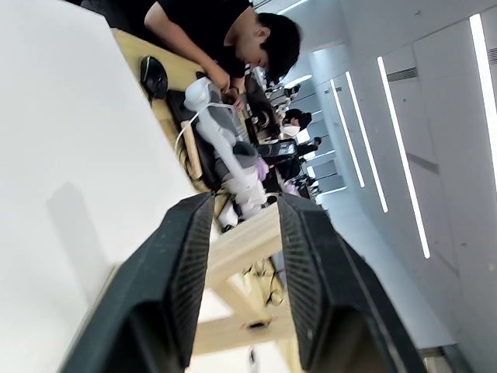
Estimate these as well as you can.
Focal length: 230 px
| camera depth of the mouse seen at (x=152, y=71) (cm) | 48 |
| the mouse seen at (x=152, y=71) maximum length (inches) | 4 |
